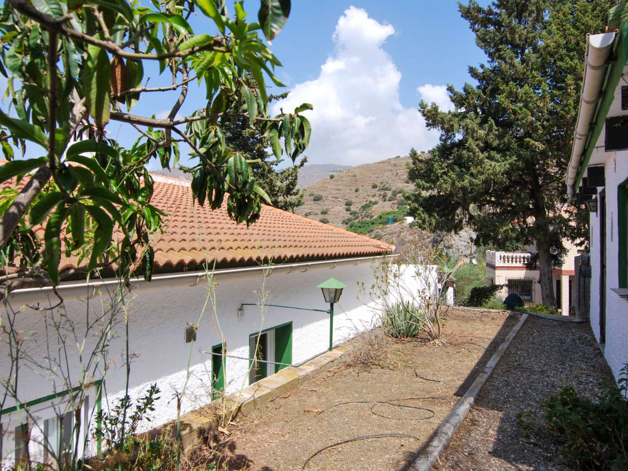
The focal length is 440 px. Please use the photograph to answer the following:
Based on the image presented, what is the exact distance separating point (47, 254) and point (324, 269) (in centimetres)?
803

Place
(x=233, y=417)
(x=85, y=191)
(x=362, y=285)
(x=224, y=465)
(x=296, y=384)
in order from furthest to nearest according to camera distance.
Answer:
(x=362, y=285) → (x=296, y=384) → (x=233, y=417) → (x=224, y=465) → (x=85, y=191)

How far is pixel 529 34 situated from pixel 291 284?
58.7ft

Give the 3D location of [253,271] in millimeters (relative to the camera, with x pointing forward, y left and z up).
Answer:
(6888, 948, -566)

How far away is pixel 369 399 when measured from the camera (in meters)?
5.58

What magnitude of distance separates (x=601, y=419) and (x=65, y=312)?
486 centimetres

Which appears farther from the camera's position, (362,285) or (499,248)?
(499,248)

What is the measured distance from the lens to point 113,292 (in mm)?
4468

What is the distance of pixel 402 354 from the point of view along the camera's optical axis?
7794 millimetres

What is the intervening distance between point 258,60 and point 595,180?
22.6 feet

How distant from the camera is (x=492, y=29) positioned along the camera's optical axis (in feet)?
67.5

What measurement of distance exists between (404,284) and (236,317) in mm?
5448

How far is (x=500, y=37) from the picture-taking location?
2000cm

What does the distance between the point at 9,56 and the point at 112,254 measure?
5.40 ft

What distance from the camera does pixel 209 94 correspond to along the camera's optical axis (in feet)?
7.52

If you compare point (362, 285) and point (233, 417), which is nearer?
point (233, 417)

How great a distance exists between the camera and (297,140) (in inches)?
105

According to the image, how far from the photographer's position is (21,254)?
9.05ft

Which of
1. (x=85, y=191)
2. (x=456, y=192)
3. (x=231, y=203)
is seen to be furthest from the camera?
(x=456, y=192)

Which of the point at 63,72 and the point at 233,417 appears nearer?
the point at 63,72

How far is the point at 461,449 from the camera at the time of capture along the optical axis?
13.1 ft

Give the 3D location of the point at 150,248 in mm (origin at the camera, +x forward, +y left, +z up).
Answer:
(3248, 1215, -96)

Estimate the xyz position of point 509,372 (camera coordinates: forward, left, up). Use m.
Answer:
(6.51, -2.92, -2.05)
